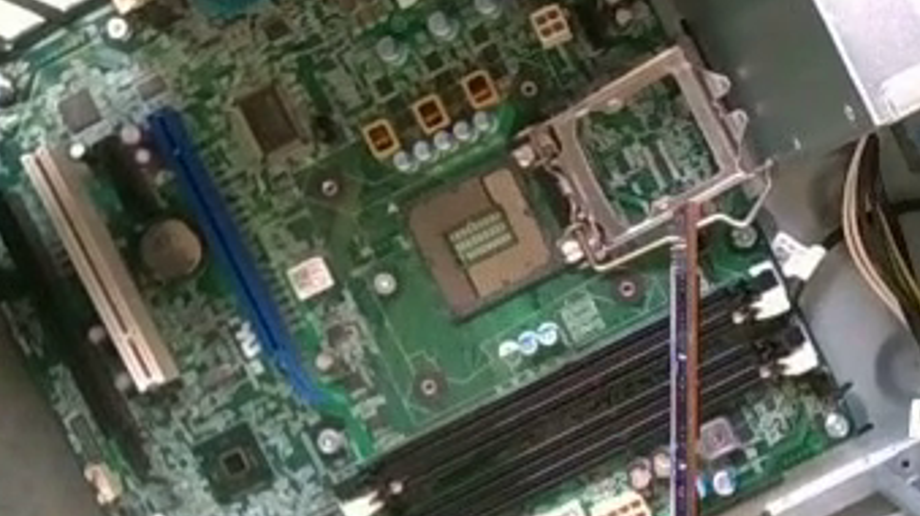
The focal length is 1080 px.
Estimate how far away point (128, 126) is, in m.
0.357
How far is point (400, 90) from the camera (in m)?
0.360
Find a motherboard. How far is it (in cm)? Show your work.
Pixel: (313, 240)
Edge pixels: (66, 427), (739, 124)
Span in the image = √((739 − 66)² + (427 − 124)²) = 738 px
Real span ≈ 24.9 cm
Distance = focal length × real span ÷ span in the image = 1080 × 24.9 ÷ 738 = 36.4 cm
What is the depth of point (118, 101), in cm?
36.0
